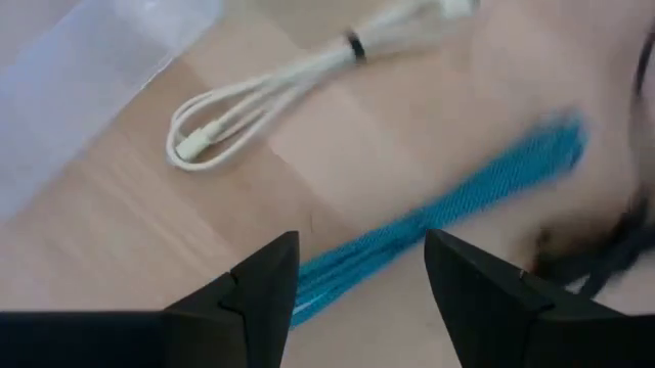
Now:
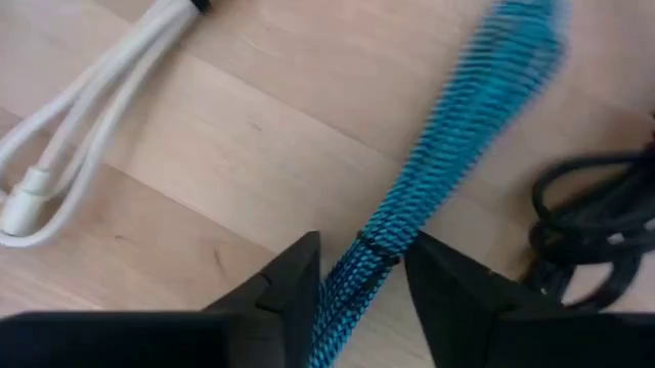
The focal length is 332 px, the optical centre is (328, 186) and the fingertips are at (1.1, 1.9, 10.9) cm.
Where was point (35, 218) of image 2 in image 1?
[198, 154]
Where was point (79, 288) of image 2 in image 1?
[205, 211]
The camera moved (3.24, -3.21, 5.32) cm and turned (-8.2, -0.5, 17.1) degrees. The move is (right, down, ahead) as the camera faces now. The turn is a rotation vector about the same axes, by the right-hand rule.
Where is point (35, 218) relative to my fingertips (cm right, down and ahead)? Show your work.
Match in image 1: (198, 154)
Lens distortion: small
Without the rotation = (198, 154) rotated by (8.2, 0.5, -17.1) degrees = (188, 146)
Shift in x = 188 - 35 = 153 px
Pixels from centre = 188 - 328 = -140 px
Depth = (focal length × move right - pixels from centre × move ahead) / shift = (332 × 3.24 - (-140) × 5.32) / 153 = (1075.68 - (-744.8)) / 153 = 1820.48 / 153 = 11.9 cm
Right of the camera ≈ -10.7 cm
Down from the camera ≈ 1.2 cm
From the fingertips = (right, down, depth) - fingertips = (-10.7, 1.2, 11.9) - (1.1, 1.9, 10.9) = (-11.8, -0.7, 1.0) cm
If I closed now, would that point be between the fingertips? no
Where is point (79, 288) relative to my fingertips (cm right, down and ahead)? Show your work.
Match in image 1: (205, 211)
Lens distortion: small
Without the rotation = (205, 211) rotated by (8.2, 0.5, -17.1) degrees = (215, 198)
Shift in x = 215 - 79 = 136 px
Pixels from centre = 215 - 328 = -113 px
Depth = (focal length × move right - pixels from centre × move ahead) / shift = (332 × 3.24 - (-113) × 5.32) / 136 = (1075.68 - (-601.16)) / 136 = 1676.84 / 136 = 12.3 cm
Right of the camera ≈ -9.4 cm
Down from the camera ≈ 3.9 cm
From the fingertips = (right, down, depth) - fingertips = (-9.4, 3.9, 12.3) - (1.1, 1.9, 10.9) = (-10.5, 2.0, 1.4) cm
If I closed now, would that point be between the fingertips? no
